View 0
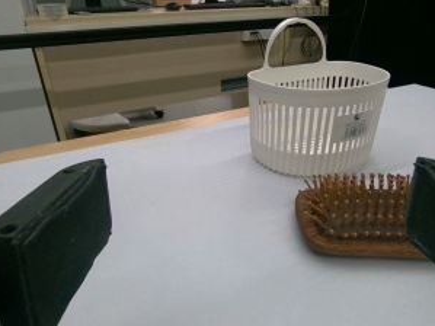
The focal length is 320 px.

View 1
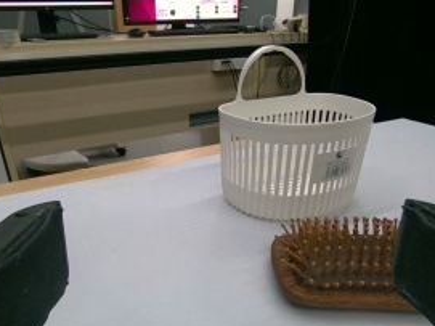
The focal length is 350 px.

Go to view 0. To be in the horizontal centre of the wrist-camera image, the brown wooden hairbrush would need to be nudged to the left.
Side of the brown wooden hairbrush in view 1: right.
